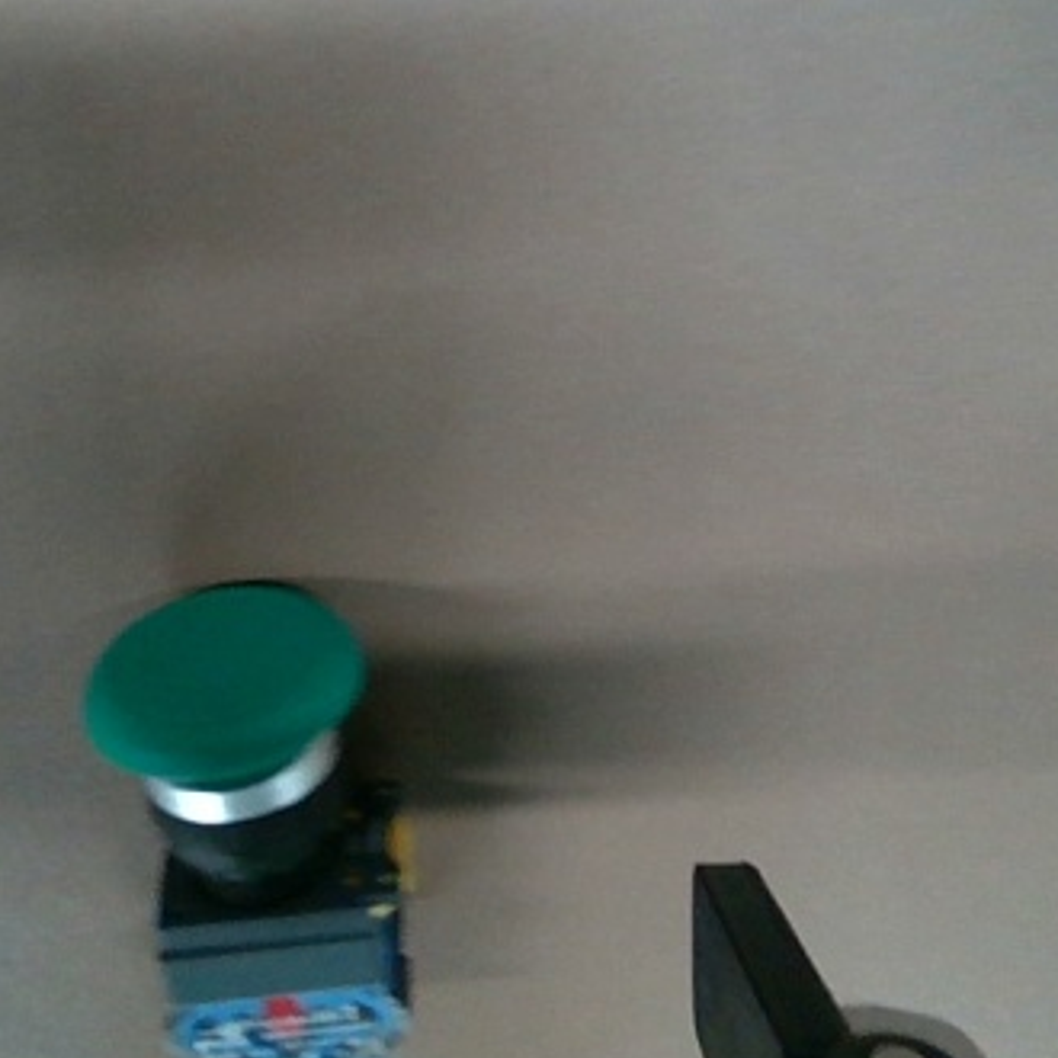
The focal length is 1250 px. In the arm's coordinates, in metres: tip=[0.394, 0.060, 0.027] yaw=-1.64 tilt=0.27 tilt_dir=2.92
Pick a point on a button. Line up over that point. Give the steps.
Button: at (235, 851)
Spot straight below the gripper: (334, 825)
Gap right in the picture ≈ -0.013 m
Gap up in the picture ≈ 0.000 m
Picture right, in the arm's axes = (cos(yaw), sin(yaw)) = (cos(-1.64), sin(-1.64)) = (-0.069, -0.998)
Picture up, in the arm's axes = (-sin(yaw), cos(yaw)) = (0.998, -0.069)
Move = gap right × picture right + gap up × picture up = -0.013 × (-0.069, -0.998) + 0.000 × (0.998, -0.069) = (0.001, 0.013) m
Goal = tip + move = (0.394, 0.060) + (0.001, 0.013) = (0.395, 0.073) m
Length of the move = √(0.001² + 0.013²) = 0.013 m
Lined up already (within 0.02 m)? 0.013 < 0.02, so yes
